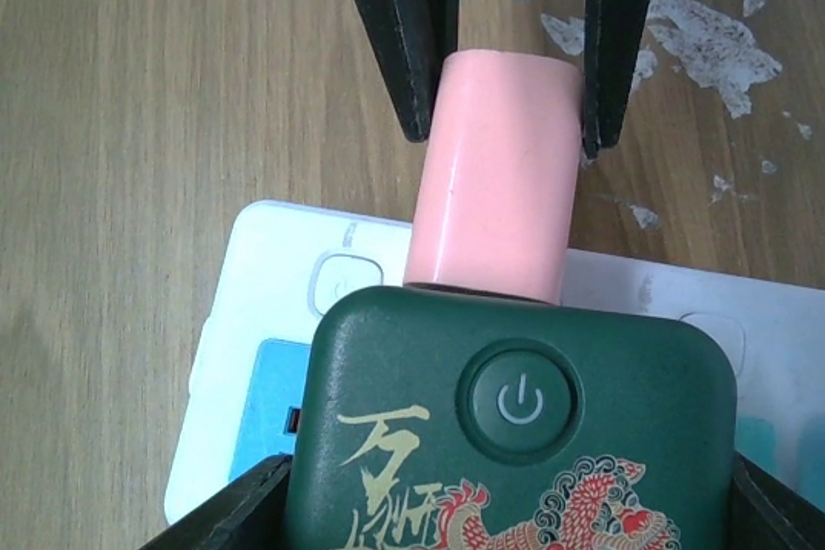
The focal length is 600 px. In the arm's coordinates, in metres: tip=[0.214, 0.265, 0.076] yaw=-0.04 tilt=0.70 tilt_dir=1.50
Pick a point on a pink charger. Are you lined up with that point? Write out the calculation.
Pink charger: at (503, 151)
Going straight down, the gripper lands at: (497, 487)
Gap right in the picture: about 0.001 m
Gap up in the picture: about 0.054 m
Picture right, in the arm's axes = (cos(yaw), sin(yaw)) = (cos(-0.04), sin(-0.04)) = (0.999, -0.040)
Picture up, in the arm's axes = (-sin(yaw), cos(yaw)) = (0.040, 0.999)
Move = gap right * picture right + gap up * picture up = 0.001 * (0.999, -0.040) + 0.054 * (0.040, 0.999) = (0.003, 0.054) m
Goal = tip + move = (0.214, 0.265) + (0.003, 0.054) = (0.217, 0.319) m
Distance to move = sqrt(0.003^2 + 0.054^2) = 0.054 m
Lined up (within 0.02 m)? 0.054 >= 0.02, so no
